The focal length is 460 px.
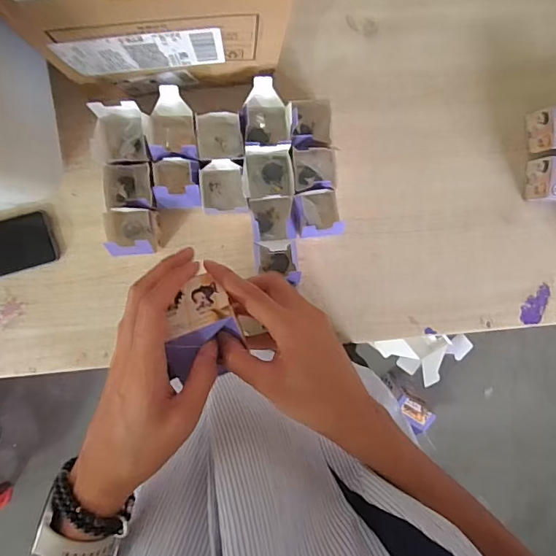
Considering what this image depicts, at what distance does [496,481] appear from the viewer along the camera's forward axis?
1620 millimetres

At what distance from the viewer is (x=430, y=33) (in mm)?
685

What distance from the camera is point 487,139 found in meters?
0.715

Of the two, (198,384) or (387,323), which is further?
(387,323)

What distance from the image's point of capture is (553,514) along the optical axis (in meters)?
1.636

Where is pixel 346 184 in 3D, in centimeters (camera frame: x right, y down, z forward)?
(10.3, -14.2, 69.9)

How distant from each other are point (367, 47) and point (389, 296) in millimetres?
372

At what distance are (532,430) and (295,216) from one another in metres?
1.426

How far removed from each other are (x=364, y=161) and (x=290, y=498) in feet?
1.668

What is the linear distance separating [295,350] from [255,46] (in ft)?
1.178

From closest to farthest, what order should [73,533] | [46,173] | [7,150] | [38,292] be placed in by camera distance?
1. [73,533]
2. [7,150]
3. [46,173]
4. [38,292]

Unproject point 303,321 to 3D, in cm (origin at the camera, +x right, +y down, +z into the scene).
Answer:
(1.9, 3.2, 34.1)

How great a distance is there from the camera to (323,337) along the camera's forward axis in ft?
1.123

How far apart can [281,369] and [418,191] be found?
47.4cm

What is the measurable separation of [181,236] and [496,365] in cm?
128.6

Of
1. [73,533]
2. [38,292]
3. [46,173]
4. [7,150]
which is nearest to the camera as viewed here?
[73,533]

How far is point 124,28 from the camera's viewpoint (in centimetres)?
43.8

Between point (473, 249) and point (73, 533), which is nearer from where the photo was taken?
point (73, 533)

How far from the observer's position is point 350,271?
0.710 m

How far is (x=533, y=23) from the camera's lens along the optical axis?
26.96 inches

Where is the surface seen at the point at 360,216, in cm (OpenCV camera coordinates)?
(12.5, -9.4, 70.4)

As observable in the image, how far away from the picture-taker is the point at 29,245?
31.57 inches

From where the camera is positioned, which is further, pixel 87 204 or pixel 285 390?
pixel 87 204
